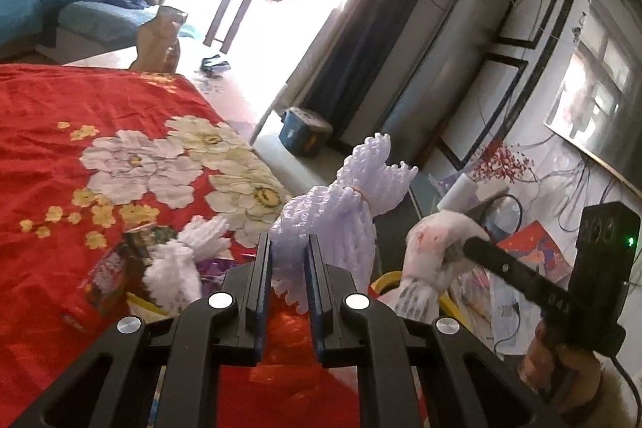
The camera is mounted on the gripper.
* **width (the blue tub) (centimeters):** 34.2
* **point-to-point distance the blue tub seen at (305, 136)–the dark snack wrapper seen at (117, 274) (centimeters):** 178.2
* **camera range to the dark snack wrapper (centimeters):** 20.3
